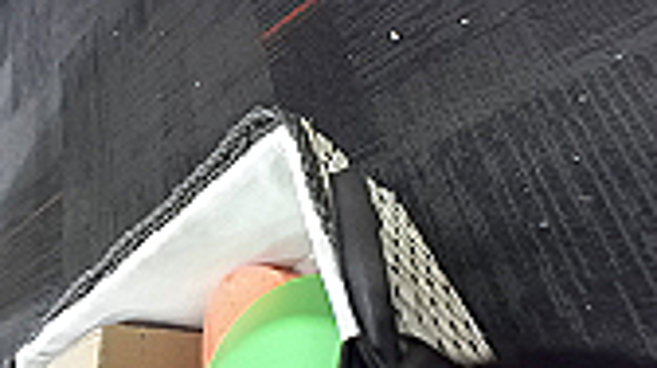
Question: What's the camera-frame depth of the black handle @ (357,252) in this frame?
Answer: ~0.149 m

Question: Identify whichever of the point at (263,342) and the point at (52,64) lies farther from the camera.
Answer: the point at (52,64)

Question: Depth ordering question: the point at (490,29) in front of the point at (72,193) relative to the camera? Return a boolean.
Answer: true

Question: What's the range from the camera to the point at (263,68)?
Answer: ~0.472 m

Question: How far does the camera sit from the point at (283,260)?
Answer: ~0.317 m

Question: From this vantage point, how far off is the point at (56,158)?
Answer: ~0.824 m

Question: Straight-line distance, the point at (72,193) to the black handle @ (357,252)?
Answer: ~0.820 m

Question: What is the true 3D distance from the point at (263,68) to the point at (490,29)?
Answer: ~0.284 m

